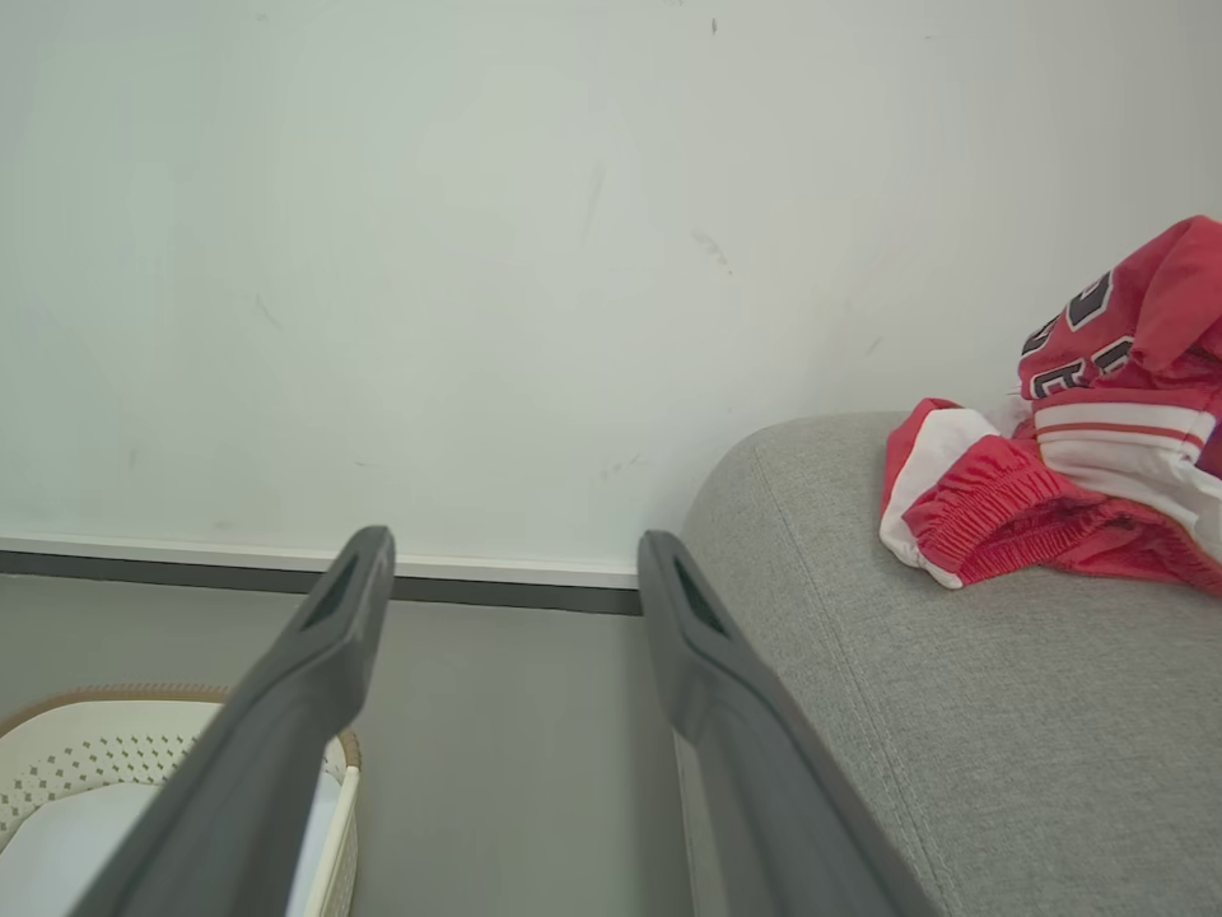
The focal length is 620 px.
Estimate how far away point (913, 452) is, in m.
0.334
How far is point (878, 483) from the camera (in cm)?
36.7
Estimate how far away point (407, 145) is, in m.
0.516
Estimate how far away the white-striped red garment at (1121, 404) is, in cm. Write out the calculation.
True size ≈ 14.1 cm
Edges: (1109, 576), (1132, 253)
Size in pixels = √((1132 - 1109)² + (576 - 253)²) = 324 px
Distance = focal length · true size / size in pixels = 620 · 14.1 / 324 = 27.0 cm
